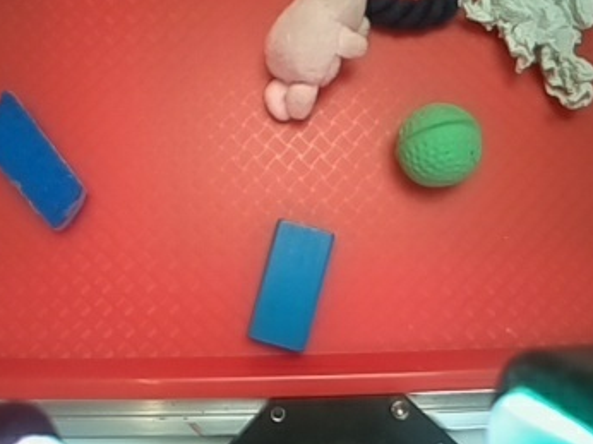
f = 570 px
please estimate depth for pixel (107, 314)
294 mm or so.
Depth to pixel (268, 59), please.
About 294 mm from the camera.
distance camera pixel (175, 144)
305 mm, roughly.
From where this photo was taken, how far away is pixel (275, 136)?
I'd estimate 308 mm.
How far away does pixel (585, 210) sit from the point where this was shot?
309 mm, roughly.
Guess how far pixel (458, 407) is from the lens.
The depth is 292 mm.
What is the distance between the camera and pixel (72, 357)?
It's 292 mm away.
